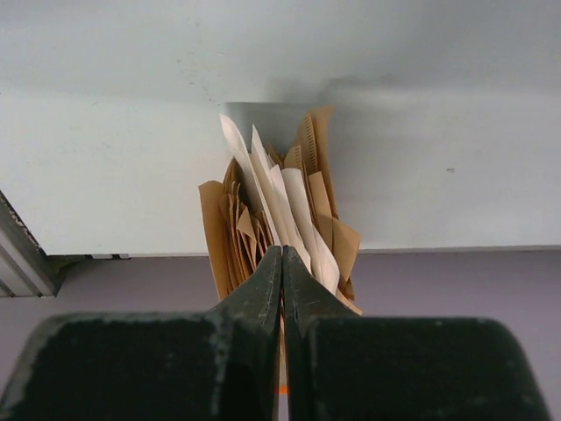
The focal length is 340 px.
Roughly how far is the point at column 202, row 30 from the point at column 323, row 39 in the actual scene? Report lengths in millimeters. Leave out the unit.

73

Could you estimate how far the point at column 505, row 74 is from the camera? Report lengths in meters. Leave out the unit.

0.23

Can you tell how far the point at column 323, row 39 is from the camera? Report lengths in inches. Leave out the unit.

8

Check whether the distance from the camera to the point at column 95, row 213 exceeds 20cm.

yep

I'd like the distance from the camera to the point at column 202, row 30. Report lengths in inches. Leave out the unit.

8

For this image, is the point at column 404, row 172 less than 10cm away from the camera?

nope

